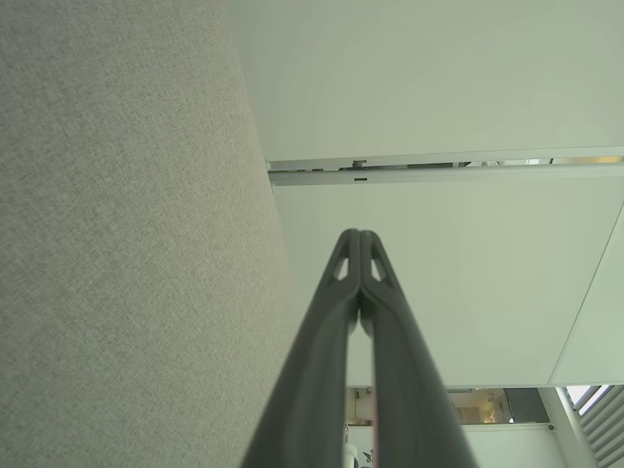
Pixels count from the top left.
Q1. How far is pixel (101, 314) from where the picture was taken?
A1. roughly 0.191 metres

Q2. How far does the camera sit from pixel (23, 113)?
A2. roughly 0.149 metres

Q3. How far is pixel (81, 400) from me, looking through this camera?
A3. roughly 0.182 metres

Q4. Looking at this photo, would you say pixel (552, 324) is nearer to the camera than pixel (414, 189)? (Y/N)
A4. N

